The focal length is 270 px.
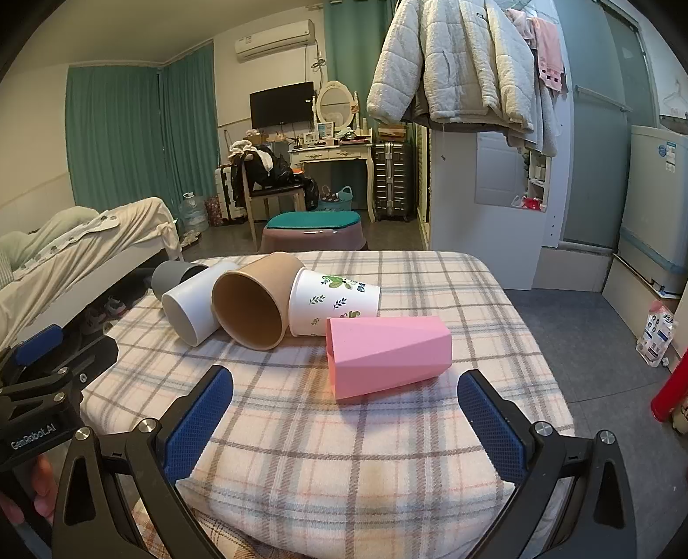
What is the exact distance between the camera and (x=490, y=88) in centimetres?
67.6

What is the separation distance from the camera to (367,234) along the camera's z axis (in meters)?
2.093

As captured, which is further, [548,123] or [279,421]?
[548,123]

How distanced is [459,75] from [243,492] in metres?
1.183

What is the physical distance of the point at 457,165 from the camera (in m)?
1.022

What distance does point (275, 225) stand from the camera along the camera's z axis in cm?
85.4

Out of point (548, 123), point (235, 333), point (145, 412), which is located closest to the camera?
point (145, 412)

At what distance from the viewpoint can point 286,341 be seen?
10.99 inches

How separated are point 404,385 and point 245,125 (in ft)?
10.539

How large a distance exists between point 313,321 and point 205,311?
124 millimetres

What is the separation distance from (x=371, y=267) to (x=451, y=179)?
0.876 metres

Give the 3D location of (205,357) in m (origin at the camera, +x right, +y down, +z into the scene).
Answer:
(-0.152, 0.084, 0.259)

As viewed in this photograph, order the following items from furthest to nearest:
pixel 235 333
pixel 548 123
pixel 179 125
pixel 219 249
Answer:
pixel 179 125 > pixel 219 249 > pixel 548 123 > pixel 235 333

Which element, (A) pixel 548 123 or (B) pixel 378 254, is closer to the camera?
(B) pixel 378 254

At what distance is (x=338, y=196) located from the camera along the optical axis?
2.085 meters

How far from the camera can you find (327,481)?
14.3 centimetres

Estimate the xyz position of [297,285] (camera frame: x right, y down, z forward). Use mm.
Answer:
(-43, 5, 246)

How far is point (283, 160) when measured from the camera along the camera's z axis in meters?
1.898

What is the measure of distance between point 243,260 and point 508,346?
45.4cm

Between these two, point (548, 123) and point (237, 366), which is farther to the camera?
point (548, 123)

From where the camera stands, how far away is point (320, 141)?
225.4 cm

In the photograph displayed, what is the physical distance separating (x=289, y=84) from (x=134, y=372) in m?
2.984

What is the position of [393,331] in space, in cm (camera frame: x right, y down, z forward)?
(3.7, 3.8, 19.5)
